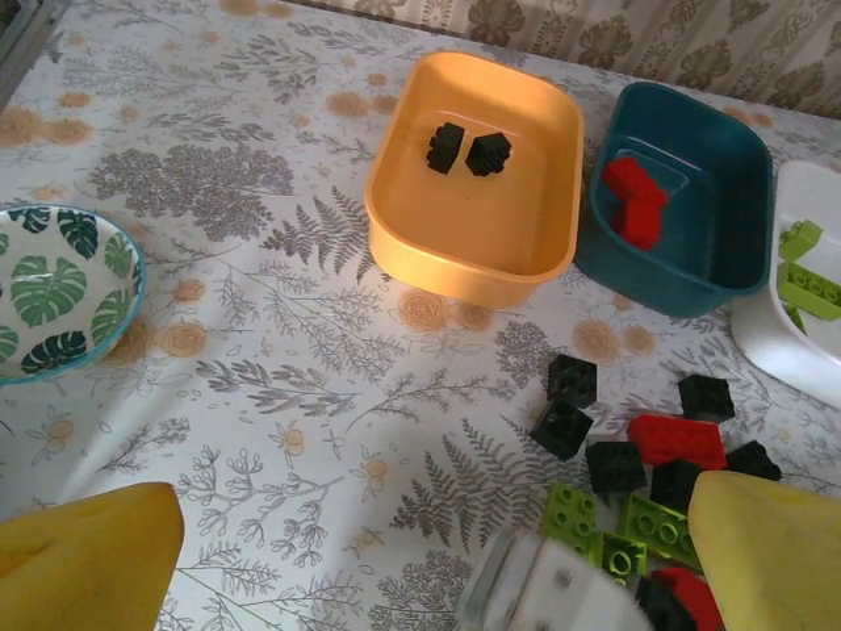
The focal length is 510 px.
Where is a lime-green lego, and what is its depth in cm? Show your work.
Location: (652, 525)
Endpoints: (654, 553), (673, 511)
Apparent size = sqrt((673 - 654)^2 + (553 - 511)^2) = 46 px
Actual size ≈ 3.2 cm
Depth = focal length * actual size / apparent size = 510 * 3.2 / 46 = 35.5 cm
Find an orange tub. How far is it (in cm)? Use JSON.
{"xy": [460, 235], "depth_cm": 44.7}
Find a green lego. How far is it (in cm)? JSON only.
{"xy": [802, 288], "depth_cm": 48.4}
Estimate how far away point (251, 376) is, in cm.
35.0
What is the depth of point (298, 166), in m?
0.453
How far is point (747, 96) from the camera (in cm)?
69.1
